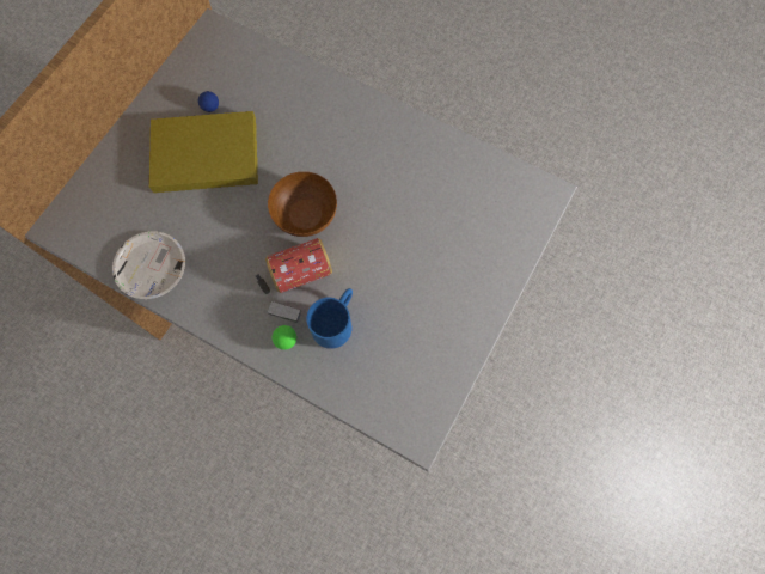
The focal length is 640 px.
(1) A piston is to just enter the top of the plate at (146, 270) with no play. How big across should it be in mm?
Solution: 130 millimetres
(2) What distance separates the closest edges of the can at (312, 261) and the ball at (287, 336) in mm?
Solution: 63 millimetres
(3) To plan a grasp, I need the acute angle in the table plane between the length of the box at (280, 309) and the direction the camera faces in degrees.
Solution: 72 degrees
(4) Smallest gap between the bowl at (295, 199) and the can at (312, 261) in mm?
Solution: 11 millimetres
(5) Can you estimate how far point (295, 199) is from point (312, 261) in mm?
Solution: 177 millimetres
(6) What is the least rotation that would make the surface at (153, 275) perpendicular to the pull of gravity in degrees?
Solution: 0 degrees
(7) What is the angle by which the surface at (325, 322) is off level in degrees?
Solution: 0 degrees
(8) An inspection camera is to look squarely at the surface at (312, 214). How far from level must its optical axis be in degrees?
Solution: 90 degrees
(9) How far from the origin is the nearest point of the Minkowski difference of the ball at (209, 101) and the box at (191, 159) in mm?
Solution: 15 millimetres
